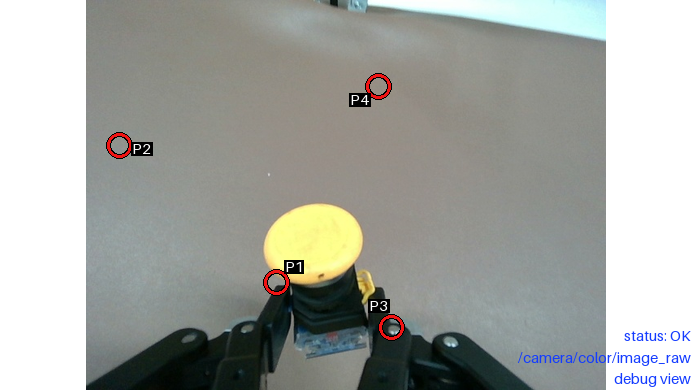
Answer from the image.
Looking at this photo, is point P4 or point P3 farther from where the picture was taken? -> point P4
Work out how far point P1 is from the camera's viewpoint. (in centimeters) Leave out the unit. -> 27.4
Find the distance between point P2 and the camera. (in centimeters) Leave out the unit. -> 31.8
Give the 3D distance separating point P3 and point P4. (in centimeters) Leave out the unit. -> 30.9
